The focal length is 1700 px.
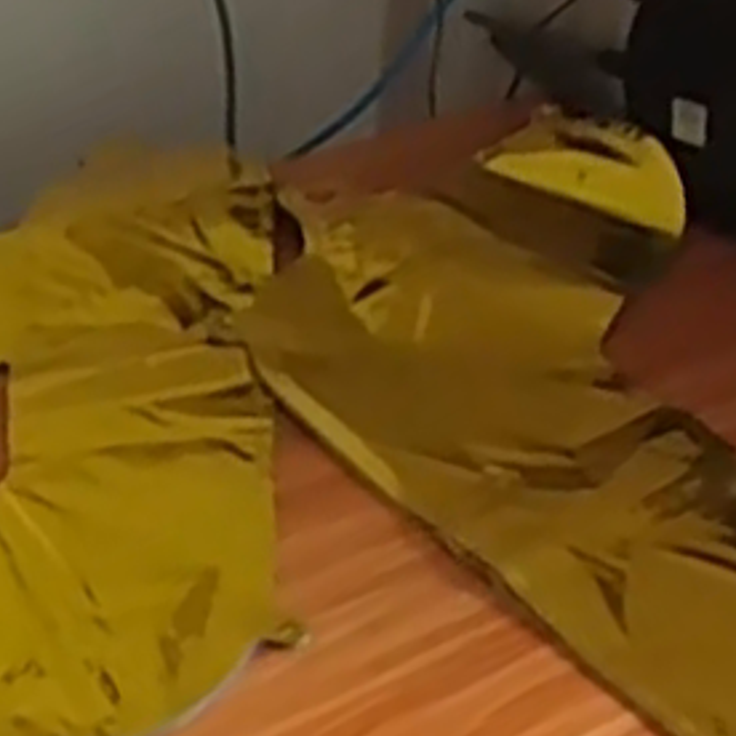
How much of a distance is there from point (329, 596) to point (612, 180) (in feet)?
0.980

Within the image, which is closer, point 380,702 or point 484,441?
point 380,702

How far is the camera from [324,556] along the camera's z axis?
0.593m

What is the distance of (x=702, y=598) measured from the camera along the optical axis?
596mm

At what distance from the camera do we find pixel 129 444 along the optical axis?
24.87 inches

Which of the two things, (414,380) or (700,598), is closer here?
(700,598)

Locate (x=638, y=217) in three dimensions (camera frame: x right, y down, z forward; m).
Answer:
(0.124, -0.069, 0.784)

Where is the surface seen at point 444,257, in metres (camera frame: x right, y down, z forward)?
(0.033, -0.047, 0.736)

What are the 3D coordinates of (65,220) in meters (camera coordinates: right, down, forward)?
(-0.132, -0.064, 0.753)

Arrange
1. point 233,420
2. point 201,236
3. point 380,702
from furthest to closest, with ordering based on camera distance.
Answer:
point 201,236 → point 233,420 → point 380,702

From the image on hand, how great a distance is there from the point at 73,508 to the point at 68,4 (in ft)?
0.970

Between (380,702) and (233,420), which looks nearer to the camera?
(380,702)

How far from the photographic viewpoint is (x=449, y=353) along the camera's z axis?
692mm

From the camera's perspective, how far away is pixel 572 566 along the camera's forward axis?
601 millimetres

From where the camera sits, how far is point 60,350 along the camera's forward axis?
671 millimetres

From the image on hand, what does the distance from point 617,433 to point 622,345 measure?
2.57 inches

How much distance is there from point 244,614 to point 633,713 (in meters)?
0.133

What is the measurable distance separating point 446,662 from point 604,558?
0.265ft

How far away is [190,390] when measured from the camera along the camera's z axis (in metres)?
0.658

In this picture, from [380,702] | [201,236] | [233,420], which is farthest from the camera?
[201,236]

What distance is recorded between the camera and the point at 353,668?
551 millimetres

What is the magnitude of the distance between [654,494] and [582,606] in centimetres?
6.3

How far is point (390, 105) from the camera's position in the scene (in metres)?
0.986
